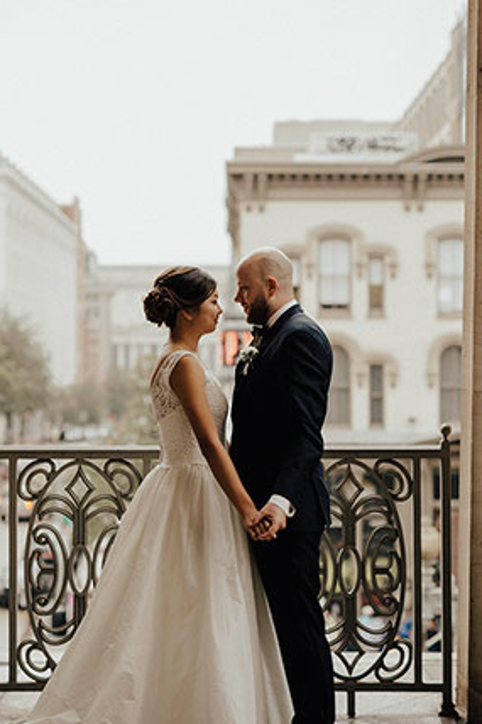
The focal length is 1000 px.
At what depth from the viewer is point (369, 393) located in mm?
26035

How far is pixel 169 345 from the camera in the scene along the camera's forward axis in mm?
3270

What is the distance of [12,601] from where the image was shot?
404cm

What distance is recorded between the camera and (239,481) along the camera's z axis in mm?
3187

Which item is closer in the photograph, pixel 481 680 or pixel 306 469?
pixel 306 469

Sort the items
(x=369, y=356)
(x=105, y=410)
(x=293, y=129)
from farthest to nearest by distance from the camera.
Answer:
1. (x=105, y=410)
2. (x=293, y=129)
3. (x=369, y=356)

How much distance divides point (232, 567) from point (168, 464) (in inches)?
15.6

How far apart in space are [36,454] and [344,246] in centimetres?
2204

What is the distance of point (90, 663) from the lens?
321 centimetres

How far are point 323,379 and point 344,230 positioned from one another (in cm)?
2237

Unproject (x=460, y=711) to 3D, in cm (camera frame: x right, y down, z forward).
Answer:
(87, 139, 408)

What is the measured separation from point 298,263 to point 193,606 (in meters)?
22.3

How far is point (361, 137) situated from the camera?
2683 cm

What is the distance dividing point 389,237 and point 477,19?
22.2 metres

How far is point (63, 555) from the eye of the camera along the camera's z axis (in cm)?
423

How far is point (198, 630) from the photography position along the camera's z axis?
3.12 meters

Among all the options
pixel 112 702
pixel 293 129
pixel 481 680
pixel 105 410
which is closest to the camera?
pixel 112 702

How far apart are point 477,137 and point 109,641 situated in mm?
2284

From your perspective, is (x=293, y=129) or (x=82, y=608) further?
(x=293, y=129)

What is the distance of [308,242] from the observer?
24819 millimetres

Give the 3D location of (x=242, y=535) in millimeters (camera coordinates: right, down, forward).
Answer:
(5, 558, 3265)

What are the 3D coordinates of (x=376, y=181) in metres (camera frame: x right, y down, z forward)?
(3.41, -4.54, 25.10)

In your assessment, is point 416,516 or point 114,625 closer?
point 114,625
